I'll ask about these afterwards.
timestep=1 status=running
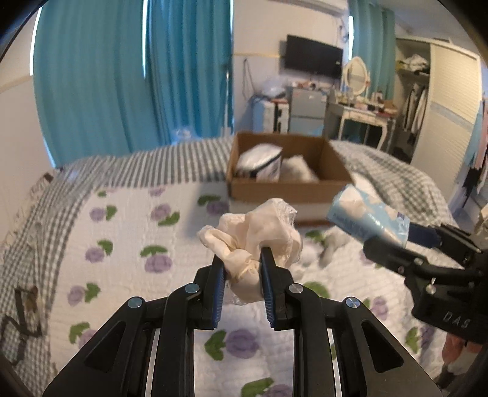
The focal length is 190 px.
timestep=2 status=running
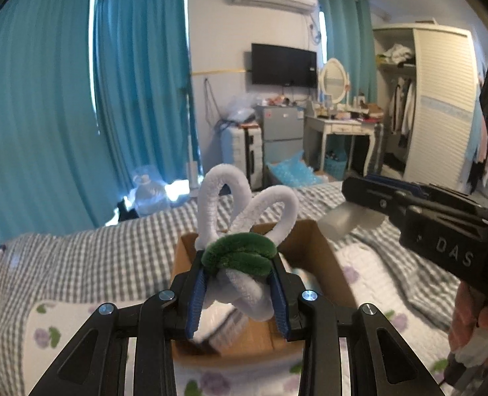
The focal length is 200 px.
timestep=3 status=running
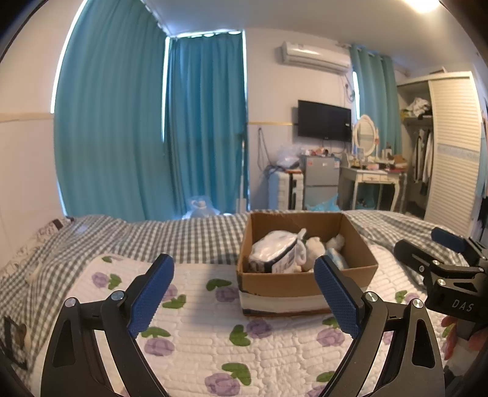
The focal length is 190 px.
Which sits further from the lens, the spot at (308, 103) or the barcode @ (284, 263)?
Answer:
It's the spot at (308, 103).
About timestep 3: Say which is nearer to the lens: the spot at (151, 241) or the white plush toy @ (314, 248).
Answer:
The nearer one is the white plush toy @ (314, 248).
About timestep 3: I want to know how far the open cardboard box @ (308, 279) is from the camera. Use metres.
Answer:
Estimated at 0.23 m.
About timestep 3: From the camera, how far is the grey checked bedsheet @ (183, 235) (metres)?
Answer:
It's 0.51 m away.
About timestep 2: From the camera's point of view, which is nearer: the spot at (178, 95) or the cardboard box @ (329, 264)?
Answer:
The cardboard box @ (329, 264) sits closer.
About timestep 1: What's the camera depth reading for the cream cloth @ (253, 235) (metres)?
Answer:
The camera is 0.11 m from the cream cloth @ (253, 235).
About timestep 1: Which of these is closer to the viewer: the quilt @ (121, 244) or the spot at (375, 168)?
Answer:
It looks like the quilt @ (121, 244) is nearer.
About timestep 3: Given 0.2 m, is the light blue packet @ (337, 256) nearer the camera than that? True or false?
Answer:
False
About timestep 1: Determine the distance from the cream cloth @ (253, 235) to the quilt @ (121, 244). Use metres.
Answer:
Just about 0.31 m.
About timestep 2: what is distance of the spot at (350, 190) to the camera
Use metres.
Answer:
It's 0.13 m away.
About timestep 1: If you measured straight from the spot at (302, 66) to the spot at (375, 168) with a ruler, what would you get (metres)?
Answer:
roughly 1.77 m
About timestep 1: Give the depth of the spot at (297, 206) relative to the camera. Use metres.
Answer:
The camera is 0.30 m from the spot at (297, 206).
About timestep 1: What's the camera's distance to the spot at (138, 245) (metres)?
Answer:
0.31 m.
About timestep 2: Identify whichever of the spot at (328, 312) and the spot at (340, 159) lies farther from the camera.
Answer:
The spot at (340, 159) is further.
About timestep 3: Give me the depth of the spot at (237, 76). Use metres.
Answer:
That's 1.82 m.
